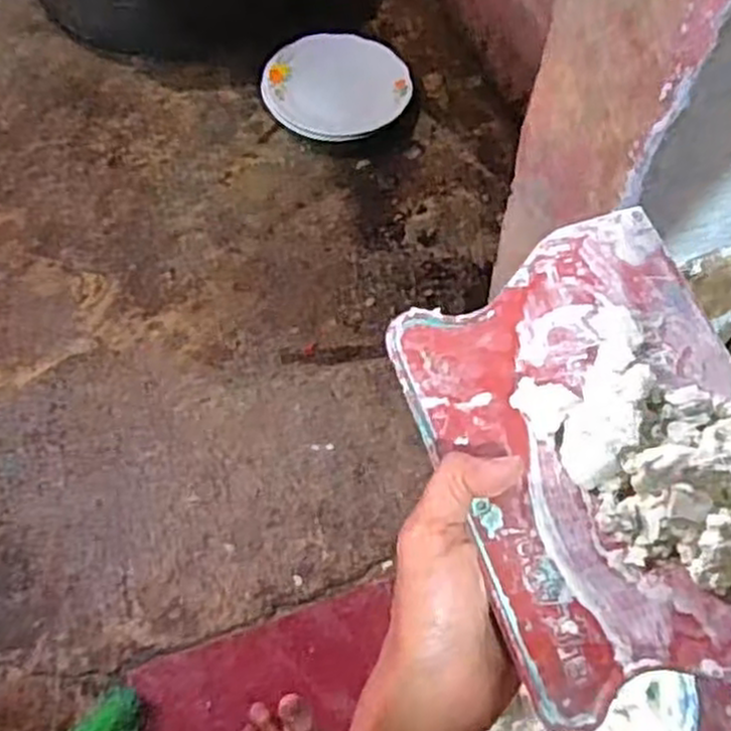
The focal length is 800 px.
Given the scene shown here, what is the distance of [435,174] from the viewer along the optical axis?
1.118m

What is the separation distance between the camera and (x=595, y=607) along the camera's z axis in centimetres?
31.3

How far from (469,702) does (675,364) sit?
0.167 meters

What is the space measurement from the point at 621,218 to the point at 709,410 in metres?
0.105

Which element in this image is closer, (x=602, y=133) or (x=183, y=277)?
(x=602, y=133)

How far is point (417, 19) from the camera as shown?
126.8cm

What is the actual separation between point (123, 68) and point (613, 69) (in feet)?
3.288

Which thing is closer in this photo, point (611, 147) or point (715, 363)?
point (715, 363)

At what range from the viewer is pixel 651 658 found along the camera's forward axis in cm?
30.7

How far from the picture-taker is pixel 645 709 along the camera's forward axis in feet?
2.281

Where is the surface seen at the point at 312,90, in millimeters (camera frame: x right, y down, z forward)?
(-78, -410, 1178)

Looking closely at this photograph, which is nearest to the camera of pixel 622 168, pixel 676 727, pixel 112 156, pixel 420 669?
pixel 420 669

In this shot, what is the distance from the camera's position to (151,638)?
0.759m

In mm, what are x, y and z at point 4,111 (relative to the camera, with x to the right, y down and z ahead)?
(-539, -382, 1206)

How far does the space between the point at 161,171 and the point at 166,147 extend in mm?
46

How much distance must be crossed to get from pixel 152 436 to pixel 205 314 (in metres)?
0.184

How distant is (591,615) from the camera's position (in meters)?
0.311

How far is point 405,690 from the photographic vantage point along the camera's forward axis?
301 millimetres

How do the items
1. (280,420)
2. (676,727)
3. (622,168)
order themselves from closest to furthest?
(622,168) < (676,727) < (280,420)

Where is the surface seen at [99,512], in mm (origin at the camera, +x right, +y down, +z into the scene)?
(-268, 147, 824)

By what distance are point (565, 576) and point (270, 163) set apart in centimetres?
93.3

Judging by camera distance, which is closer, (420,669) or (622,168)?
(420,669)

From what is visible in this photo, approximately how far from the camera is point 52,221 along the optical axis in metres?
1.082
